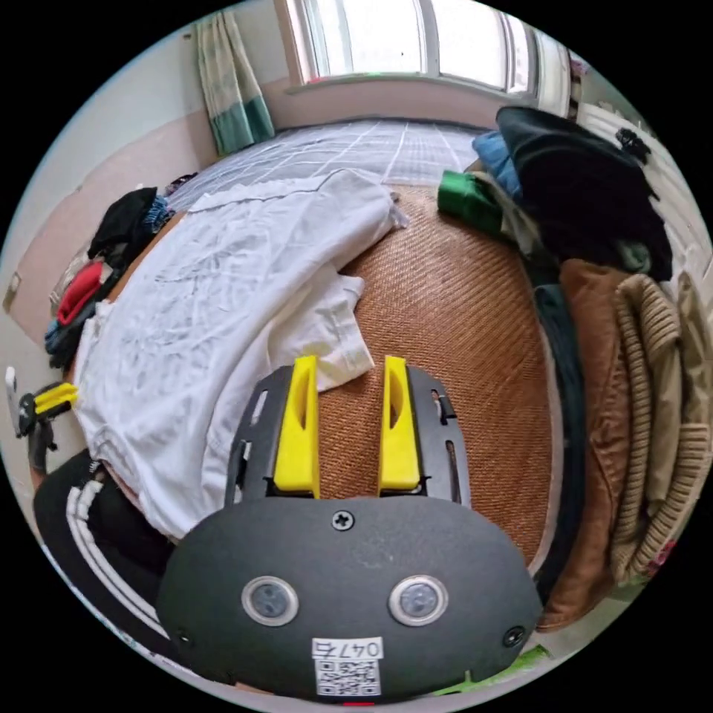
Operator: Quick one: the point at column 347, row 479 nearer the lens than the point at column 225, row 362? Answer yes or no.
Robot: Yes
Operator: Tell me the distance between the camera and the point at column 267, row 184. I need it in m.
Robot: 0.505 m
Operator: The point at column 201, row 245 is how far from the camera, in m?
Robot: 0.390 m
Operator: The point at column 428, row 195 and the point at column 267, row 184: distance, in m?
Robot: 0.522 m
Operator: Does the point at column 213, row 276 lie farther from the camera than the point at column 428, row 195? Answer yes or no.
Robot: No
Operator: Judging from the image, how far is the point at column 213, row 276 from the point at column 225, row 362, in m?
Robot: 0.215 m
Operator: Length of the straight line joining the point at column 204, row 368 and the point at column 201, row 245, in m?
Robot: 0.371 m
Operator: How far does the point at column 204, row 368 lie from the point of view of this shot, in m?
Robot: 0.260 m
